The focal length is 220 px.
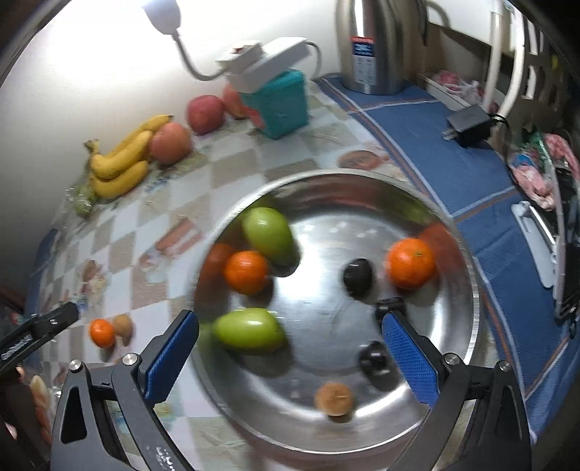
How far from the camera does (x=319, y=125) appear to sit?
28.6 cm

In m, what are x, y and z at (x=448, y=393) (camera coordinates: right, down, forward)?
(0.051, 0.046, 0.045)

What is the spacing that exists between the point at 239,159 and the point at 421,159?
0.24m

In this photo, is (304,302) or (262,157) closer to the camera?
(304,302)

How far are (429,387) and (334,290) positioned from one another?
0.12m

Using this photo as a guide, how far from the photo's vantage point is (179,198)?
273 millimetres

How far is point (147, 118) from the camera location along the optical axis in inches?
13.29

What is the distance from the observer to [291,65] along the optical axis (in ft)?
0.70

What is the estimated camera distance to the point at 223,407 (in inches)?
4.79

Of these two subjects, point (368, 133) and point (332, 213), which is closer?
point (332, 213)

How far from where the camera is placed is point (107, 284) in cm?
23.9

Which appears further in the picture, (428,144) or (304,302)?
(428,144)

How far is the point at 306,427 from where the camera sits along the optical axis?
123 millimetres

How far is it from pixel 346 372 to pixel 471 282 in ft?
0.39

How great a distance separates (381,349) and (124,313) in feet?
0.91

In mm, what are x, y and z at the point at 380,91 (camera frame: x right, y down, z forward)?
(168, -289, 306)

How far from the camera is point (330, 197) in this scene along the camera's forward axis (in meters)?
0.20
